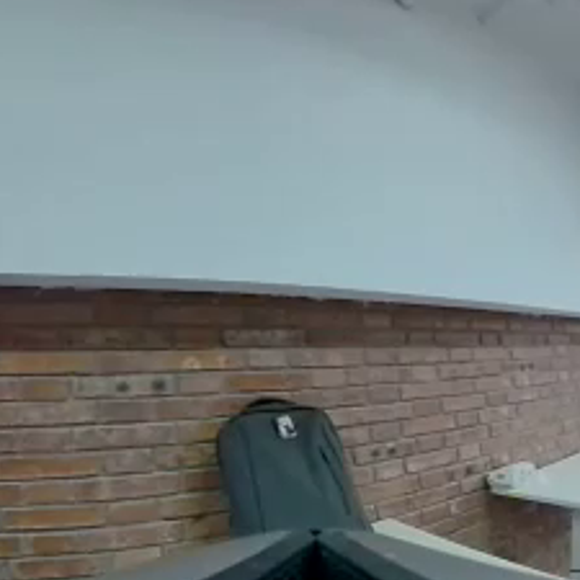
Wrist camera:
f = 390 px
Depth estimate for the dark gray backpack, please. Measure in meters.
0.800 m or so.
